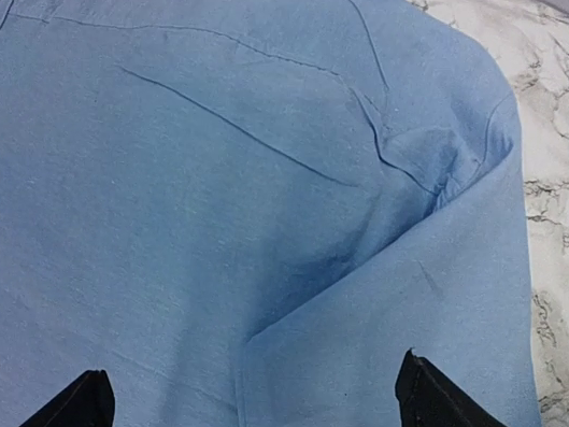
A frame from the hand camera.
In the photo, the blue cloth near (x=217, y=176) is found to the left of the gripper.
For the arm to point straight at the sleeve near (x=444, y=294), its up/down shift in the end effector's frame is 0.037 meters down.
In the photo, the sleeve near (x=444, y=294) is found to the right of the gripper.
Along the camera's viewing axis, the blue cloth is 0.209 meters out.
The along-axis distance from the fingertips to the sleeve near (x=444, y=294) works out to 0.080 meters.
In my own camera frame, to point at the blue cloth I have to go up.
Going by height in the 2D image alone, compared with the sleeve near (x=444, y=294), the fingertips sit lower.
